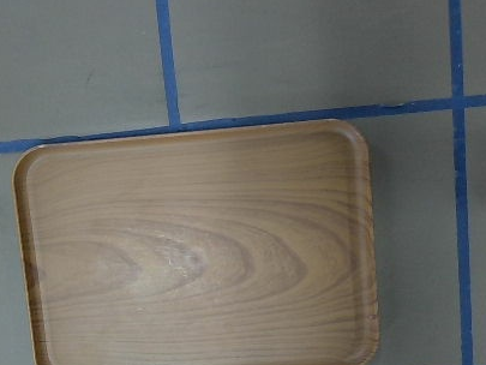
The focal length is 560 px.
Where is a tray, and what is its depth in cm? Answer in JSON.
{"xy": [197, 256], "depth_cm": 49.8}
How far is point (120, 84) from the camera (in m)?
0.484
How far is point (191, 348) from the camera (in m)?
0.509
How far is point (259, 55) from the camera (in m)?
0.477
